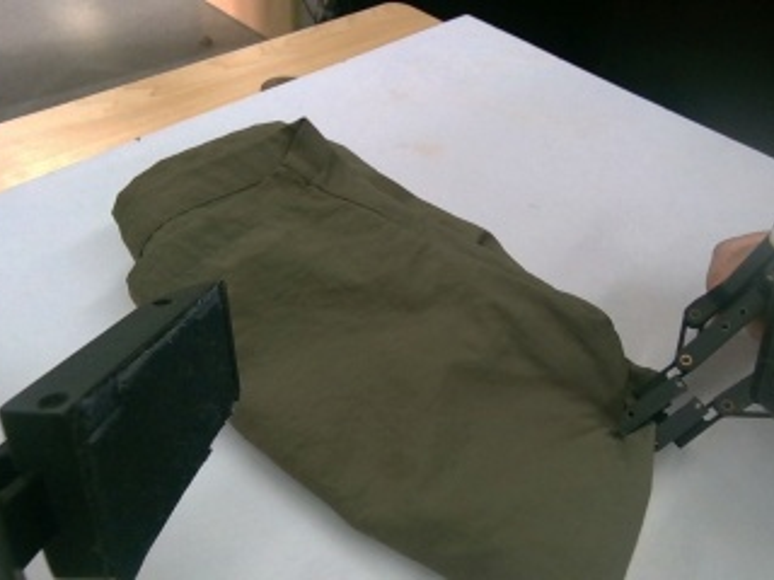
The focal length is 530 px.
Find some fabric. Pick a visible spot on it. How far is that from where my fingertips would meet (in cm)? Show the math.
Where the fingertips would meet: pixel (484, 299), depth ≈ 11.2 cm
Fabric: pixel (439, 375), depth ≈ 23.5 cm
Ahead = object depth − fingertip depth = 23.5 − 11.2 = 12.3 cm
Right of the fingertips ≈ -0.9 cm
Down from the fingertips ≈ 3.6 cm
Distance = √(ahead² + right² + down²) = √(12.3² + (-0.9)² + 3.6²) = 12.8 cm
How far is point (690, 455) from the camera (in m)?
0.27
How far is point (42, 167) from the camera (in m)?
0.36
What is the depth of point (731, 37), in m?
0.67
